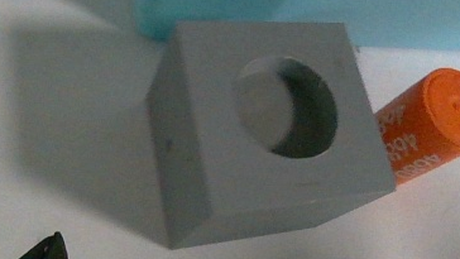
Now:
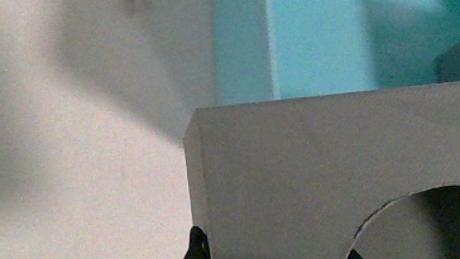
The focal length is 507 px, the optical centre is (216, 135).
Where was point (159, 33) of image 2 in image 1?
out of view
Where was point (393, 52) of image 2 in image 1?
out of view
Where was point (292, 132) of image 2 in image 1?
moved
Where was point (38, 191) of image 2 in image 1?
out of view
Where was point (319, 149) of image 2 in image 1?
moved
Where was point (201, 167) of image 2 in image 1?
moved
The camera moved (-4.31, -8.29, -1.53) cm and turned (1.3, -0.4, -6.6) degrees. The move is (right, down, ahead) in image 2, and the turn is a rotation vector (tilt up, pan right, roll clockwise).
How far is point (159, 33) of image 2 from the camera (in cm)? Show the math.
Same point in image 1: out of view, so can't triangulate
Depth ≈ 34.4 cm
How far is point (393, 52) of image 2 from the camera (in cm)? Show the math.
Same point in image 1: out of view, so can't triangulate
Depth ≈ 41.1 cm
